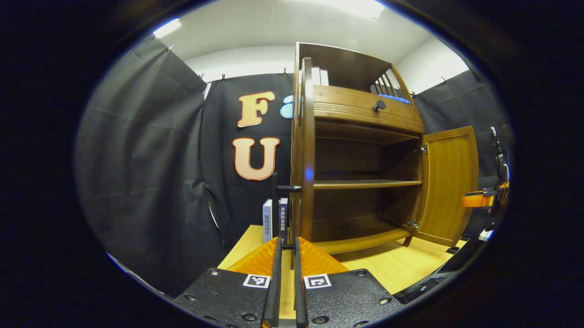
In camera coordinates, the point at (341, 198) has a depth of 75.8 cm.
Seen from the camera, the point at (236, 252) lies at a depth of 49.2 cm.
The range from the camera to the point at (382, 137) is 52.4 cm.
With the point at (413, 151) set to zero depth, the point at (247, 120) sits at 45.7 cm.
